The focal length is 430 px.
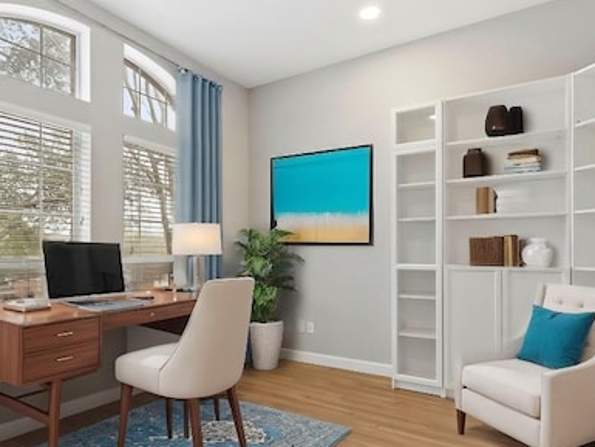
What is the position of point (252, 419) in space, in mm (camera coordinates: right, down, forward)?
(-293, 1250, 2653)

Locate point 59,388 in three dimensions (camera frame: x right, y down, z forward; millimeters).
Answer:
(-1089, 755, 1830)

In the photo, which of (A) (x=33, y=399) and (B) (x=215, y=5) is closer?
(A) (x=33, y=399)

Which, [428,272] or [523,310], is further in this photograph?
[428,272]

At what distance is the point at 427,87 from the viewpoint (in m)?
3.72

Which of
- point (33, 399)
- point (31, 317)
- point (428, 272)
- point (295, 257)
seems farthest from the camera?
point (295, 257)

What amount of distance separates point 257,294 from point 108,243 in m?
1.51

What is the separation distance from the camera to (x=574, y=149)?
3.02 metres

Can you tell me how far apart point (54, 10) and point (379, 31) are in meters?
2.34

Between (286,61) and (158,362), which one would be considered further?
(286,61)

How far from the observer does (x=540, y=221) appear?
3252mm

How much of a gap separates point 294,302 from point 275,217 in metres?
0.87

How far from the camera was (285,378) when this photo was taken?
3.62 metres

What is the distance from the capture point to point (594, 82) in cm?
307

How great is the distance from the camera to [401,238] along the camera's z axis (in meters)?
3.67

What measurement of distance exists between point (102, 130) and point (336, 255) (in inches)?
88.4

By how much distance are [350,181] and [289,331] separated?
5.12 ft

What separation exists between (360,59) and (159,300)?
9.08 feet

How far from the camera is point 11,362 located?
1.77 metres

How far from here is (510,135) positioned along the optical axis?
3237 mm

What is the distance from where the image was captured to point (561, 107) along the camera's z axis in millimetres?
3214

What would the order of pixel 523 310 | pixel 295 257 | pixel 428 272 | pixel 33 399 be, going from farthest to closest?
pixel 295 257 → pixel 428 272 → pixel 523 310 → pixel 33 399

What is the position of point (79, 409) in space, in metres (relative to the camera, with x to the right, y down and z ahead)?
(-1.48, 1.25, 2.71)
